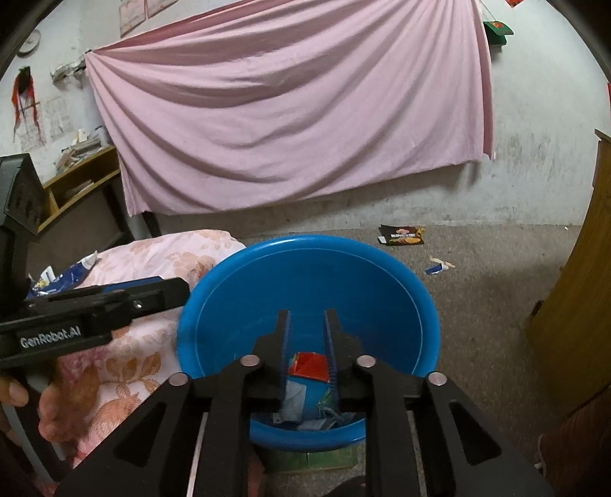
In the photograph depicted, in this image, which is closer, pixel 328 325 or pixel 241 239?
pixel 328 325

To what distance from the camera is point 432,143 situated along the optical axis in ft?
2.58

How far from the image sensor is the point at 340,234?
1150 mm

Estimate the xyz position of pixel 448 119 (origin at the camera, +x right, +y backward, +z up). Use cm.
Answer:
(60.1, -70.9, 55.7)

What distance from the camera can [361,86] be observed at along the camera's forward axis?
721 mm

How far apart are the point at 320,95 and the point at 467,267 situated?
935 mm

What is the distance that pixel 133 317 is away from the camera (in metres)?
0.10

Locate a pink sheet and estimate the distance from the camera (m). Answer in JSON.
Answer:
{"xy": [290, 114], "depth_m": 0.810}

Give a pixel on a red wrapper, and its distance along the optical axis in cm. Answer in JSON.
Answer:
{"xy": [309, 366], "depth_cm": 41.5}

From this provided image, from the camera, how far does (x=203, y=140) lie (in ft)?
2.81

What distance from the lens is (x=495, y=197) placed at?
941 mm

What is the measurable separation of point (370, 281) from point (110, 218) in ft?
5.28

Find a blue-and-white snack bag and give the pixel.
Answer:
[61,277]

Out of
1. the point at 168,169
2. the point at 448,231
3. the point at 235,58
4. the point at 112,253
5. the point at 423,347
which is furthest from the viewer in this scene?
the point at 448,231

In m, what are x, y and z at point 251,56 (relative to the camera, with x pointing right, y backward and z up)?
(-0.201, -0.667, 0.781)

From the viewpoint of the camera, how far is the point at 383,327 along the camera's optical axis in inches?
11.27

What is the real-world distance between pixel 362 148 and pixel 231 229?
783mm

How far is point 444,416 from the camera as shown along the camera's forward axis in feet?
0.15

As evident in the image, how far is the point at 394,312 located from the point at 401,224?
0.98 metres

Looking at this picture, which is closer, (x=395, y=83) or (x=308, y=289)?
(x=308, y=289)
